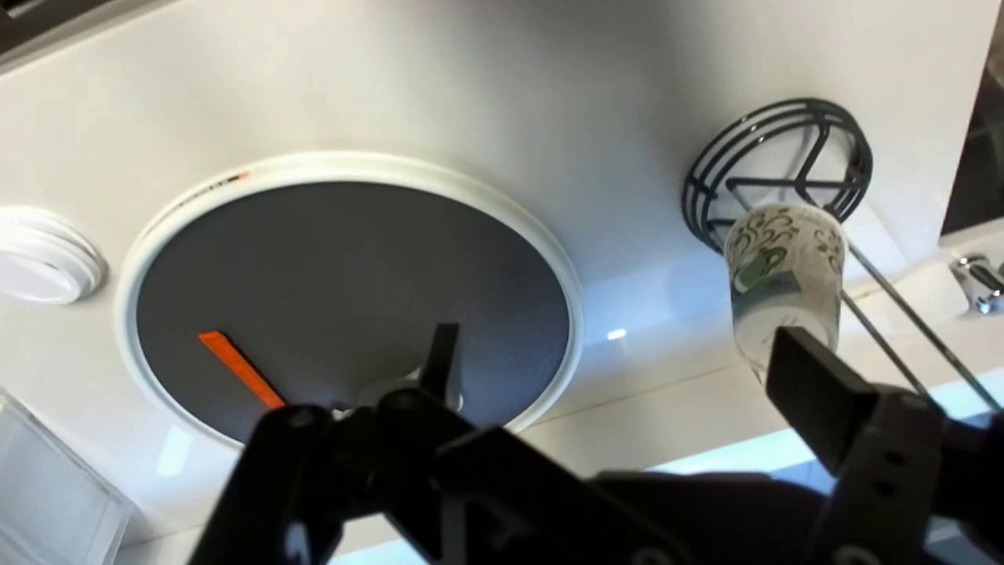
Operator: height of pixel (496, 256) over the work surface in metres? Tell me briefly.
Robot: Relative to the work surface, the height of pixel (496, 256) is 0.017 metres.
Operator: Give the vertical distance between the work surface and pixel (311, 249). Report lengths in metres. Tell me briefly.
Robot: Relative to the work surface, the height of pixel (311, 249) is 0.015 metres.
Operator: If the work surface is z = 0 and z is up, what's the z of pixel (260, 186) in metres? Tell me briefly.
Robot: Pixel (260, 186) is 0.022 metres above the work surface.
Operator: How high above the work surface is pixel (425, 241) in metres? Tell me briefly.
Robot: Pixel (425, 241) is 0.015 metres above the work surface.
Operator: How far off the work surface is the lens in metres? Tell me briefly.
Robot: The lens's height over the work surface is 0.422 metres.
